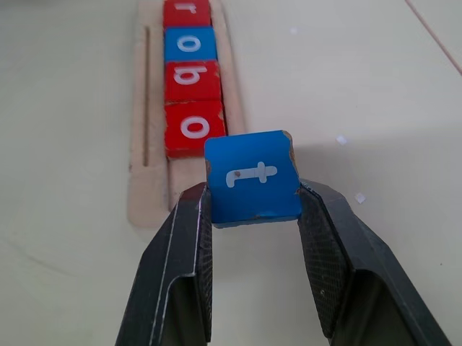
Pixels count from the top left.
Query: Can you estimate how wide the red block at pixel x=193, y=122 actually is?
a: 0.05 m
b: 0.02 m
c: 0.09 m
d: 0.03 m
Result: d
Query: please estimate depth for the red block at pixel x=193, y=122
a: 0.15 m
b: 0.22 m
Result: a
